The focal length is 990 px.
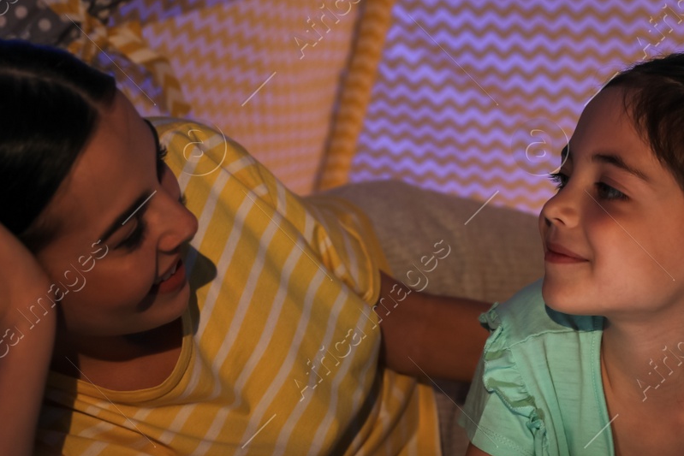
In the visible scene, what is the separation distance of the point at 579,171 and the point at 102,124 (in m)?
0.51

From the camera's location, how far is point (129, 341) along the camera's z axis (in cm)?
123

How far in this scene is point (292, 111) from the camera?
2035mm

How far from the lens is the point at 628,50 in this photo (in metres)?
1.94

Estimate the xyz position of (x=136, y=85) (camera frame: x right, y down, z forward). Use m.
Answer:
(-0.36, -0.25, 1.78)

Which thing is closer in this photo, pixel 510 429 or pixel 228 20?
pixel 510 429

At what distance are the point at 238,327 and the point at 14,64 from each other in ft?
1.31

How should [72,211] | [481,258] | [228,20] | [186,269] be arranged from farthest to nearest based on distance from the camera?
1. [228,20]
2. [481,258]
3. [186,269]
4. [72,211]

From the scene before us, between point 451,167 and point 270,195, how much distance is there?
2.77ft

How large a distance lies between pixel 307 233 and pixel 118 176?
0.35 meters

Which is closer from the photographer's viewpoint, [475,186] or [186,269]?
[186,269]

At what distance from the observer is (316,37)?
203 cm

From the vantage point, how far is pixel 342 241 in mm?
1354

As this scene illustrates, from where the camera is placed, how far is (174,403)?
1.19 metres

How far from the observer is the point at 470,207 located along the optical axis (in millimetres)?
1630

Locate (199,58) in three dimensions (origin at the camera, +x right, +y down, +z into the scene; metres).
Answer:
(-0.26, -0.31, 1.88)

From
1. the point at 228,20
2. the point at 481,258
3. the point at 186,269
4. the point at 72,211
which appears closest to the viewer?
the point at 72,211

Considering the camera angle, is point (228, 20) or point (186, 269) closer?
point (186, 269)

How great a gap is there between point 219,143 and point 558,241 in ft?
1.58

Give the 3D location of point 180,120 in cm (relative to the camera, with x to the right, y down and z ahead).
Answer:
(-22, -14, 136)

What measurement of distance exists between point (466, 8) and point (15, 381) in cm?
133

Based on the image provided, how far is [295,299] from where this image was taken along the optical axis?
1.25 meters

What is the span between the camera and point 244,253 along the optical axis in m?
1.26
